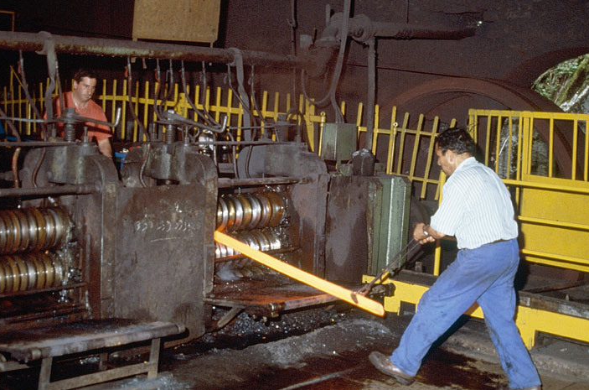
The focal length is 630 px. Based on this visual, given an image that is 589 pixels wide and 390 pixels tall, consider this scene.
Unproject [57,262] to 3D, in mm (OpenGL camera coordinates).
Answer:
(-1939, -555, -5140)

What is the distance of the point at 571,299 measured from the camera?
6874mm

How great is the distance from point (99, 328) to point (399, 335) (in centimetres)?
302

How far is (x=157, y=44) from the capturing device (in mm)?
6095

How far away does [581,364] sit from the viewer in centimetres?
539

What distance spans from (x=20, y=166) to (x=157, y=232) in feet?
6.47

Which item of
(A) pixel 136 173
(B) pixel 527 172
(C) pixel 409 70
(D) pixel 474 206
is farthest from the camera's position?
(C) pixel 409 70

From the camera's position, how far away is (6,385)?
4.60m

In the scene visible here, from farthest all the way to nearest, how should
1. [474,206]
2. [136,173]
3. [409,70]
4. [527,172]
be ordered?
[409,70] → [527,172] → [136,173] → [474,206]

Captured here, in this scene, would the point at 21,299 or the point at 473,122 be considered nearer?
the point at 21,299

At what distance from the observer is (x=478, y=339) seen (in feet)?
19.8

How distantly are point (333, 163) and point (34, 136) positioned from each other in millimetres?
5017

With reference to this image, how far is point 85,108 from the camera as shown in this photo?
22.5 ft

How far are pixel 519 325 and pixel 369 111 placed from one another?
2.98m

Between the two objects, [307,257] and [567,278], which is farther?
[567,278]

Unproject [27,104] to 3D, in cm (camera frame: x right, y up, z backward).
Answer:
(-609, 206, -1435)

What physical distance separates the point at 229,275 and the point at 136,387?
1820 millimetres

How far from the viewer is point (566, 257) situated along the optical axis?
6504mm

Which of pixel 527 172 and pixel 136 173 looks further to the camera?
pixel 527 172

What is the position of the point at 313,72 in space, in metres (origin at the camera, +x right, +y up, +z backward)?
(0.24, 1.51, -7.72)

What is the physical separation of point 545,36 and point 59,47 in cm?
685

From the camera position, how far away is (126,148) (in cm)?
925

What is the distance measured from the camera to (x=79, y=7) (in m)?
14.4
